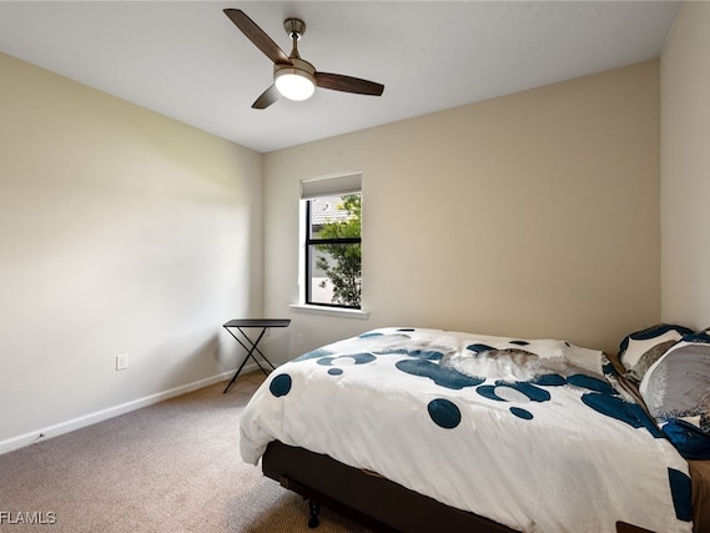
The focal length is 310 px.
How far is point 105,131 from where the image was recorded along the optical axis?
2.56 meters

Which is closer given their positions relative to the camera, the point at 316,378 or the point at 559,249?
the point at 316,378

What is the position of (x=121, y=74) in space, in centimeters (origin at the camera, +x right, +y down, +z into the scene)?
(-164, -136, 230)

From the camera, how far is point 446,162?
2651 mm

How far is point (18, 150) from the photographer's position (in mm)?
2163

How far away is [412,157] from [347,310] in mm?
1600

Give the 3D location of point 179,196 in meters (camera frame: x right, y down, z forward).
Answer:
(-1.64, -0.66, 3.03)

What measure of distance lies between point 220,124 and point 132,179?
36.2 inches

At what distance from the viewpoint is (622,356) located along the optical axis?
1706 millimetres

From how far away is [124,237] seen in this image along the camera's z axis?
267cm

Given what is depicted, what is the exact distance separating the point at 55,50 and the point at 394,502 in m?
3.18

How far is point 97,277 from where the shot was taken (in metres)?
2.51

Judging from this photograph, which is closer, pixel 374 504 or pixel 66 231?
pixel 374 504

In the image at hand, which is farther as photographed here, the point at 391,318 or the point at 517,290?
the point at 391,318

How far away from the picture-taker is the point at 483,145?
8.14 ft

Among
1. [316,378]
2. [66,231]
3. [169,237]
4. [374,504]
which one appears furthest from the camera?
[169,237]

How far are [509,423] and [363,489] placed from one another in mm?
664

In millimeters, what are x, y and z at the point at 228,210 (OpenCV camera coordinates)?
(-1357, -613, 3478)

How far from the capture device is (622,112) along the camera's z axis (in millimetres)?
1991

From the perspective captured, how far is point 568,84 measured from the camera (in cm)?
217

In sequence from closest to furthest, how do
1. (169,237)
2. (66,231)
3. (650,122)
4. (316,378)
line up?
(316,378), (650,122), (66,231), (169,237)

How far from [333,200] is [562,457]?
300cm

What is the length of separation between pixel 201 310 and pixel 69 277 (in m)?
1.07
